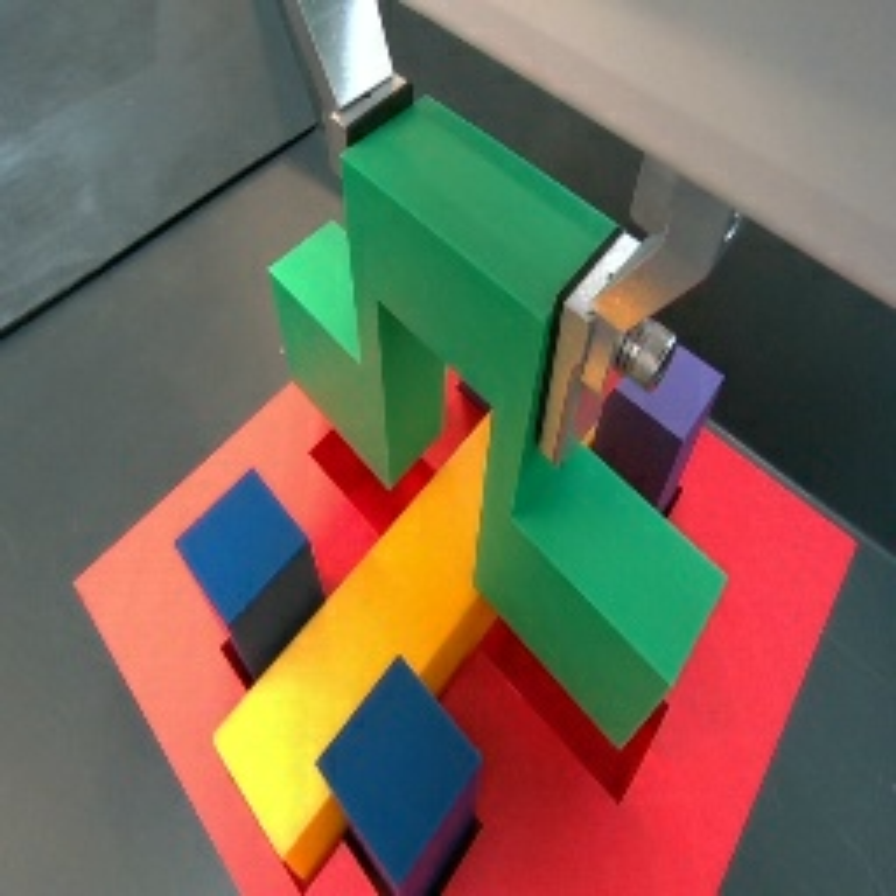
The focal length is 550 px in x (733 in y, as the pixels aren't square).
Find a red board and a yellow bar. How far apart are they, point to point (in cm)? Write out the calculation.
Red board: pixel (547, 827), depth ≈ 17.7 cm
Yellow bar: pixel (414, 600), depth ≈ 18.5 cm
Offset in the image plane ≈ 7.0 cm
Depth offset = 18.5 − 17.7 = 0.8 cm
Distance = √(offset in the image plane² + depth offset²) = √(7.0² + 0.8²) = 7.0 cm
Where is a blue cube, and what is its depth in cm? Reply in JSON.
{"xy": [407, 778], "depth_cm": 13.4}
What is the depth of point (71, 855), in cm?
22.3
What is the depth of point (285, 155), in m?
0.460
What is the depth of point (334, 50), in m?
0.127
